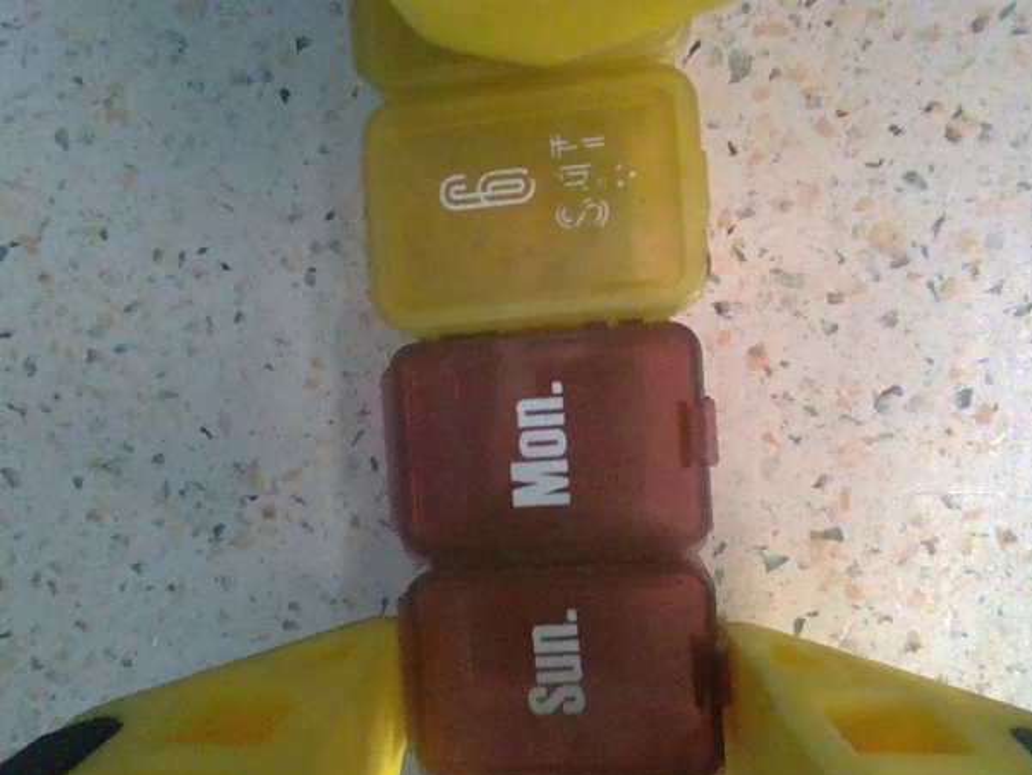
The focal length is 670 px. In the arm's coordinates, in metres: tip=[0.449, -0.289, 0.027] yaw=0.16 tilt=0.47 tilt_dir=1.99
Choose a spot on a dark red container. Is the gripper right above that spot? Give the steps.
Dark red container: pixel (552, 447)
Where the gripper would land: (558, 657)
Offset right in the picture ≈ 0.001 m
Offset up in the picture ≈ 0.030 m
Picture right, in the arm's axes = (cos(yaw), sin(yaw)) = (cos(0.16), sin(0.16)) = (0.987, 0.159)
Picture up, in the arm's axes = (-sin(yaw), cos(yaw)) = (-0.159, 0.987)
Move = offset right × picture right + offset up × picture up = 0.001 × (0.987, 0.159) + 0.030 × (-0.159, 0.987) = (-0.004, 0.030) m
Goal = tip + move = (0.449, -0.289) + (-0.004, 0.030) = (0.445, -0.259) m
Distance to move = √((-0.004)² + 0.030²) = 0.030 m
Lined up (within 0.02 m)? 0.030 ≥ 0.02, so no
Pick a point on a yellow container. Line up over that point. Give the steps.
Yellow container: pixel (536, 198)
Where the gripper would land: (558, 657)
Offset right in the picture ≈ 0.000 m
Offset up in the picture ≈ 0.060 m
Picture right, in the arm's axes = (cos(yaw), sin(yaw)) = (cos(0.16), sin(0.16)) = (0.987, 0.159)
Picture up, in the arm's axes = (-sin(yaw), cos(yaw)) = (-0.159, 0.987)
Move = offset right × picture right + offset up × picture up = 0.000 × (0.987, 0.159) + 0.060 × (-0.159, 0.987) = (-0.010, 0.059) m
Goal = tip + move = (0.449, -0.289) + (-0.010, 0.059) = (0.439, -0.230) m
Distance to move = √((-0.010)² + 0.059²) = 0.060 m
Already lined up (within 0.02 m)? 0.060 ≥ 0.02, so no
